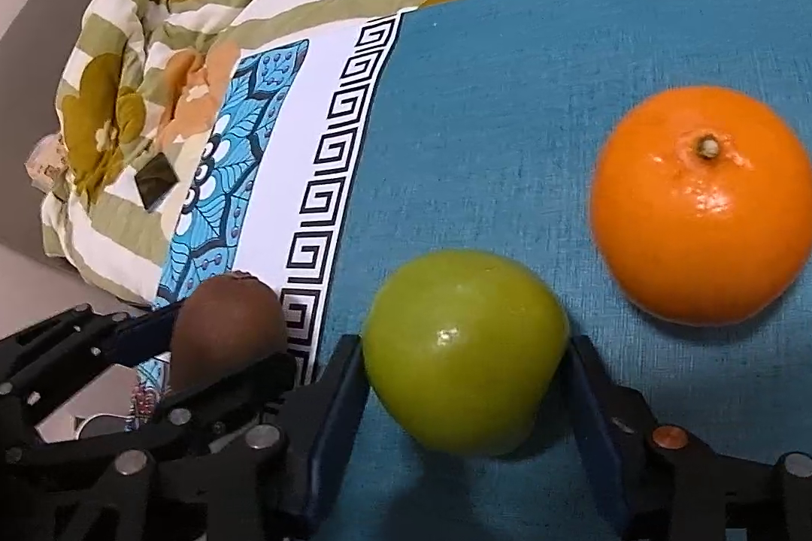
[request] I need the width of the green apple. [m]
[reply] 0.045 m
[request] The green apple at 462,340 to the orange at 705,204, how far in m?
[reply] 0.058 m
